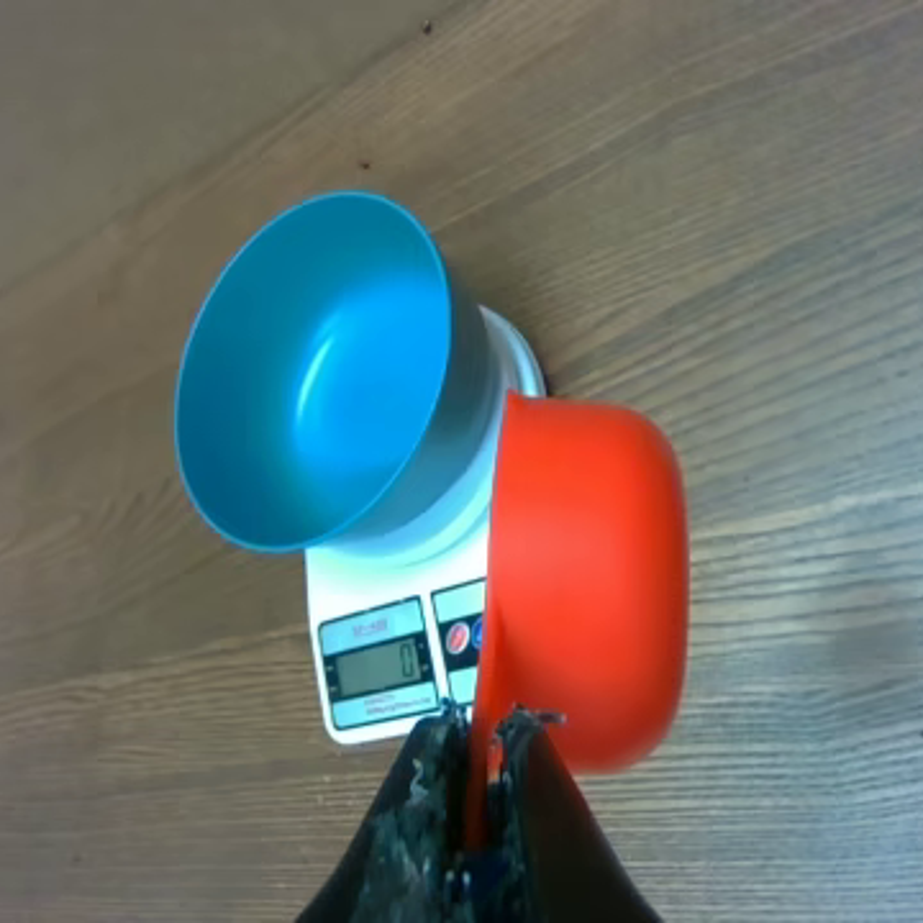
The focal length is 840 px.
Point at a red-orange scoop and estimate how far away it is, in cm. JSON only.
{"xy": [590, 537], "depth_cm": 10.8}
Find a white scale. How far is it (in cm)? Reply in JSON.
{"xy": [396, 585], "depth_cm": 41.6}
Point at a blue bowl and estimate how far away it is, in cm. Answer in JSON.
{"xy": [339, 367], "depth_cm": 44.5}
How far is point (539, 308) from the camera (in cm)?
43.9
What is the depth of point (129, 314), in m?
0.646
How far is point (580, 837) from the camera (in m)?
0.066
